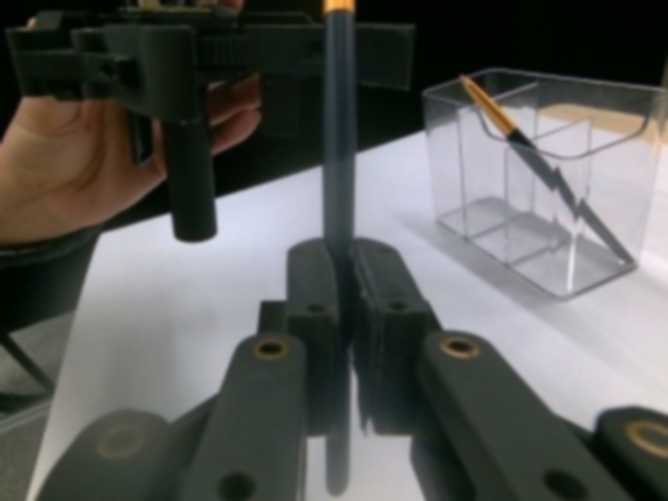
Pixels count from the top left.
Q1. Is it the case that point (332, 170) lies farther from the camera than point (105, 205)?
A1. nope

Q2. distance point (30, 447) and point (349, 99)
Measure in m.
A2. 1.497 m

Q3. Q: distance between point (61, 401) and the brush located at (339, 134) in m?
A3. 0.273 m

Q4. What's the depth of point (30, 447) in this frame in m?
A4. 1.187 m

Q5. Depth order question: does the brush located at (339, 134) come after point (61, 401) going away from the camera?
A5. nope

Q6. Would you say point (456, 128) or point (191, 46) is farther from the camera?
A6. point (456, 128)

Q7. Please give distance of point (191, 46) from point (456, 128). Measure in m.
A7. 0.211 m

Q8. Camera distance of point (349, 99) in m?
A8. 0.090 m

